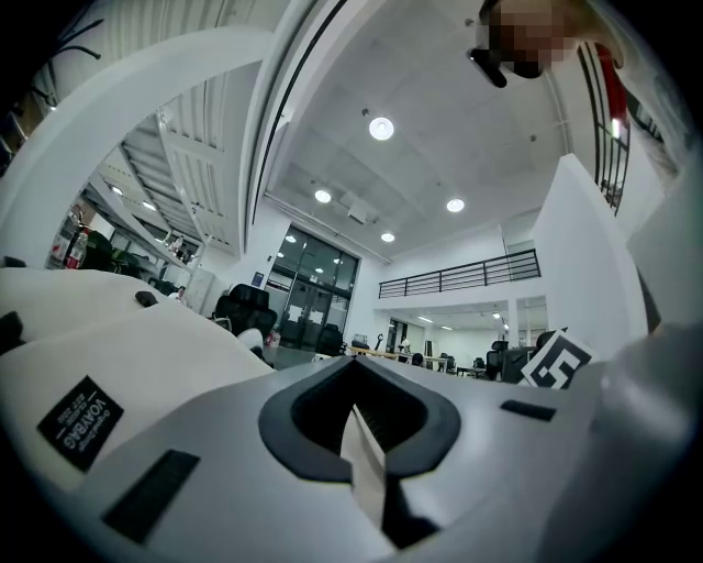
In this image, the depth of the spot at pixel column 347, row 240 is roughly 718 centimetres.
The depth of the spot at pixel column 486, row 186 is 396 centimetres.
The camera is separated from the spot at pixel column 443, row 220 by 566 centimetres.
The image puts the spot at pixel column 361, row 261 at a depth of 736 centimetres.
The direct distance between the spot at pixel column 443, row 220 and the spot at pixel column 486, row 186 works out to 197 centimetres.
